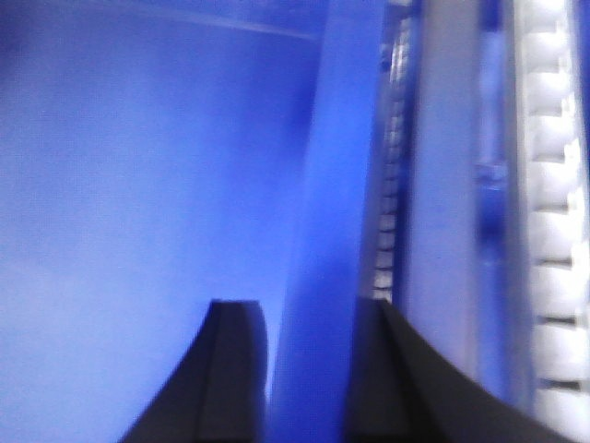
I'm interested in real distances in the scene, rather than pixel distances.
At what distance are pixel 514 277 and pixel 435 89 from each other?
4.86 inches

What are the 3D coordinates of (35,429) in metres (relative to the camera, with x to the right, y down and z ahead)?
(-0.133, 0.116, 0.234)

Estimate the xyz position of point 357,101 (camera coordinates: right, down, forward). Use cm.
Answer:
(2.4, -4.0, 17.1)

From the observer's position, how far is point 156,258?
0.262 m

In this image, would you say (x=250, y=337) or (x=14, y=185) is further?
(x=14, y=185)

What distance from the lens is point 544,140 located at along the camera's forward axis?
0.989 feet

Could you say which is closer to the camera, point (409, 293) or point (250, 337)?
point (250, 337)

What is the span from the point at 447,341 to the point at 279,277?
0.098 m

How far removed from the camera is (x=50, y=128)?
0.287m

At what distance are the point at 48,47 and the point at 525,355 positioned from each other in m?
0.352

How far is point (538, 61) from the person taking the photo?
322mm

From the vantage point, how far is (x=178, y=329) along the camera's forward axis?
0.253m

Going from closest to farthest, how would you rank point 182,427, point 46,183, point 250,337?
point 182,427 < point 250,337 < point 46,183

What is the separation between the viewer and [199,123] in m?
0.289

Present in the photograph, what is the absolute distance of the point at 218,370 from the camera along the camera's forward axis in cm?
8.5

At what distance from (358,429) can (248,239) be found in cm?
19.7

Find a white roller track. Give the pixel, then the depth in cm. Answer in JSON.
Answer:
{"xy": [553, 232], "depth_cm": 27.4}

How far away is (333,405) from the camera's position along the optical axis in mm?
108
